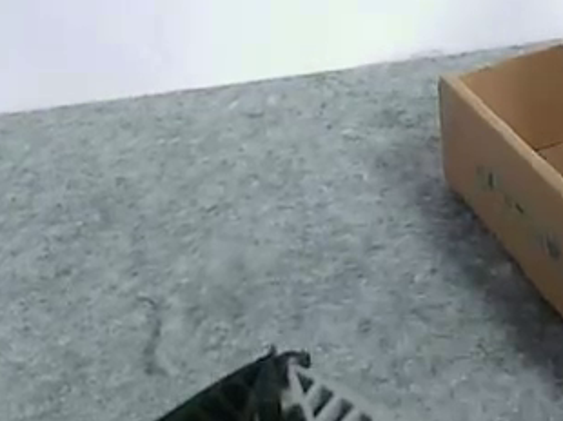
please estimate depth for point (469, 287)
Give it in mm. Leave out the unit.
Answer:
292
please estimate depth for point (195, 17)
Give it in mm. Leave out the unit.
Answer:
428
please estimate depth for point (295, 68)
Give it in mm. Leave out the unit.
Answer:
445
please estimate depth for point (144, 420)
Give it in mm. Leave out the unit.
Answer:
265
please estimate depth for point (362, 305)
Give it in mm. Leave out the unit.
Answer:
292
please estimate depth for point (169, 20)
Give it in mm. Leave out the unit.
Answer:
429
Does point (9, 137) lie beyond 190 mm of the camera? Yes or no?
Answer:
Yes
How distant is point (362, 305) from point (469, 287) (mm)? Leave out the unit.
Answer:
39
